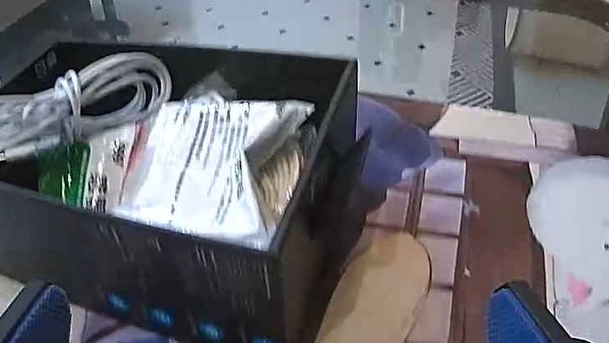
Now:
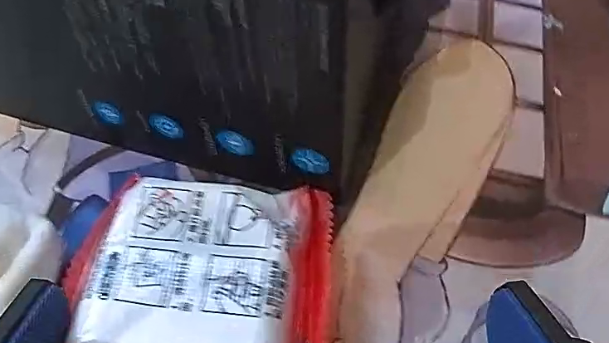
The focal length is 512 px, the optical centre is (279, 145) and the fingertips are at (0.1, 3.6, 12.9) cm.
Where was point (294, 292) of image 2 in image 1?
out of view
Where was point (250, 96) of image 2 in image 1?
[221, 303]
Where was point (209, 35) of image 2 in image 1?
[192, 266]
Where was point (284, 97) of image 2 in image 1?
[244, 306]
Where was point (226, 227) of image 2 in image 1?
out of view
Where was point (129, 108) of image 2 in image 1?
[133, 301]
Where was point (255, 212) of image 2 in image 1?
out of view
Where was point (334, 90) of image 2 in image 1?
[277, 307]
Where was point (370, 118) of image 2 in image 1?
[311, 309]
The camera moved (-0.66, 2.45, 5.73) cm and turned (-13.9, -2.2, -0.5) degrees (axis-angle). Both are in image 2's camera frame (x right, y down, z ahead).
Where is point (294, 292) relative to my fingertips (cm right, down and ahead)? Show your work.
Match in image 1: out of view, so can't triangulate
Estimated depth ≈ 11.0 cm
Right of the camera = (x - centre x) · depth / focal length = (294 - 279) · 11.0 / 512 = 0.3 cm
Down from the camera = (y - centre y) · depth / focal length = (292 - 145) · 11.0 / 512 = 3.2 cm
From the fingertips = (right, down, depth) - fingertips = (0.3, 3.2, 11.0) - (0.1, 3.6, 12.9) = (0.2, -0.4, -1.9) cm
If I closed now, would that point be between the fingertips? yes
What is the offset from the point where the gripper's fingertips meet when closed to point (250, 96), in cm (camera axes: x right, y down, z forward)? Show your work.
Match in image 1: (221, 303)
Lens distortion: too large to triangulate
Estimated depth ≈ 12.2 cm
Right of the camera = (x - centre x) · depth / focal length = (250 - 279) · 12.2 / 512 = -0.7 cm
Down from the camera = (y - centre y) · depth / focal length = (96 - 145) · 12.2 / 512 = -1.2 cm
From the fingertips = (right, down, depth) - fingertips = (-0.7, -1.2, 12.2) - (0.1, 3.6, 12.9) = (-0.8, -4.8, -0.7) cm
If I closed now, would that point be between the fingertips? no
